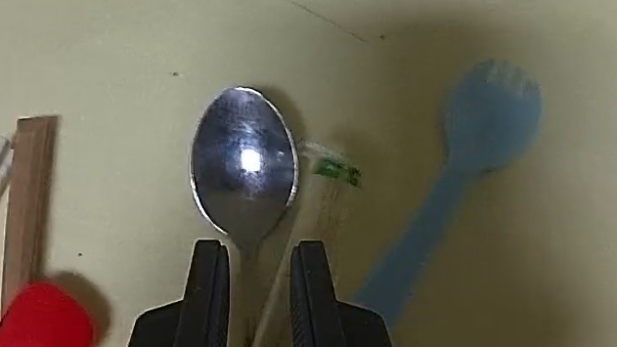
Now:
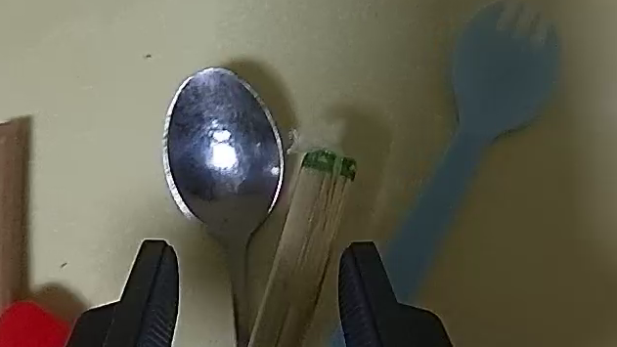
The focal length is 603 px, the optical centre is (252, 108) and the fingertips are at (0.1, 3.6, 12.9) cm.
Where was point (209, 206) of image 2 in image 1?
[228, 208]
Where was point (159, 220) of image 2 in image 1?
[178, 220]
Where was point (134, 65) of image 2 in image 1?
[160, 79]
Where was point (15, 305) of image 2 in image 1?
[30, 288]
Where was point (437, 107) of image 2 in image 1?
[430, 143]
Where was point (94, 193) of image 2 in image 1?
[114, 190]
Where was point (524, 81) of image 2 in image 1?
[508, 129]
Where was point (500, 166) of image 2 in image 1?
[482, 200]
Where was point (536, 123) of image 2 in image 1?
[516, 166]
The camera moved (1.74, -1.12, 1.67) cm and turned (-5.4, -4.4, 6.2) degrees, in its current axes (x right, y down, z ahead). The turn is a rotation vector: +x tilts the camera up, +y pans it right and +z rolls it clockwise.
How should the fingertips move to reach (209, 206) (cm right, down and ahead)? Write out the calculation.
Match in image 1: (228, 208)
Lens distortion: small
Without the rotation = (228, 208) rotated by (5.4, 4.4, -6.2) degrees = (282, 150)
Shift in x = 282 - 209 = 73 px
Pixels from centre = 282 - 252 = 30 px
Depth = (focal length × move right - pixels from centre × move ahead) / shift = (603 × 1.74 - 30 × 1.67) / 73 = (1049.22 - 50.1) / 73 = 999.12 / 73 = 13.7 cm
Right of the camera = (x - centre x) × depth / focal length = (209 - 252) × 13.7 / 603 = -1.0 cm
Down from the camera = (y - centre y) × depth / focal length = (206 - 108) × 13.7 / 603 = 2.2 cm
From the fingertips = (right, down, depth) - fingertips = (-1.0, 2.2, 13.7) - (0.1, 3.6, 12.9) = (-1.1, -1.4, 0.8) cm
Between the fingers? maybe
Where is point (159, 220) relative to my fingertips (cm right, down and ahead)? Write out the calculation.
Match in image 1: (178, 220)
Lens distortion: small
Without the rotation = (178, 220) rotated by (5.4, 4.4, -6.2) degrees = (234, 166)
Shift in x = 234 - 159 = 75 px
Pixels from centre = 234 - 252 = -18 px
Depth = (focal length × move right - pixels from centre × move ahead) / shift = (603 × 1.74 - (-18) × 1.67) / 75 = (1049.22 - (-30.06)) / 75 = 1079.28 / 75 = 14.4 cm
Right of the camera = (x - centre x) × depth / focal length = (159 - 252) × 14.4 / 603 = -2.2 cm
Down from the camera = (y - centre y) × depth / focal length = (220 - 108) × 14.4 / 603 = 2.7 cm
From the fingertips = (right, down, depth) - fingertips = (-2.2, 2.7, 14.4) - (0.1, 3.6, 12.9) = (-2.3, -0.9, 1.5) cm
Between the fingers? no
